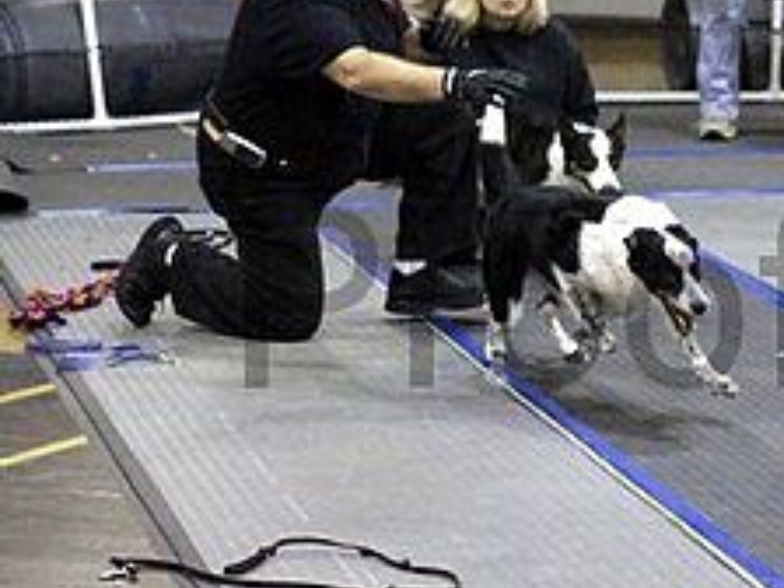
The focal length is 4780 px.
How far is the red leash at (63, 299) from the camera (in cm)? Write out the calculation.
Edge pixels: (8, 319), (114, 286)
Physical span ≈ 25.3 cm
Span in the image = √((114 − 8)² + (319 − 286)²) = 111 px
Distance = focal length × physical span ÷ span in the image = 4780 × 25.3 ÷ 111 = 1089.5 cm
